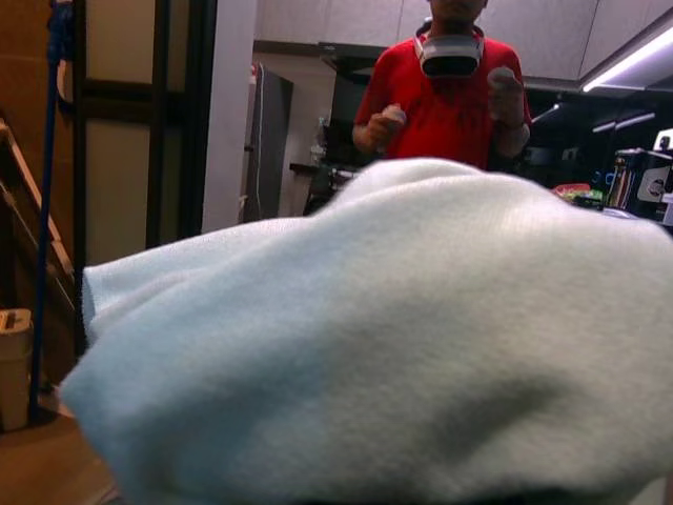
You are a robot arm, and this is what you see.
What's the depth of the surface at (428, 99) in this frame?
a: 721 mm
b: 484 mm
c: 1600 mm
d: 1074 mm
d
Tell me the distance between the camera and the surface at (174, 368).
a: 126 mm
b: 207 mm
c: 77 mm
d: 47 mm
c
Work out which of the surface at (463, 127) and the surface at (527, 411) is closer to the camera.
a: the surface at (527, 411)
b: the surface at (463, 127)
a
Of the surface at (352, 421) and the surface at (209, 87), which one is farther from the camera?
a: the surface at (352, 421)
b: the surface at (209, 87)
b
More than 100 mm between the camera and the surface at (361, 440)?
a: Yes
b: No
b
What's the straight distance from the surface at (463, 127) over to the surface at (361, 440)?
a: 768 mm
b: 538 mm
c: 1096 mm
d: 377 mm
c
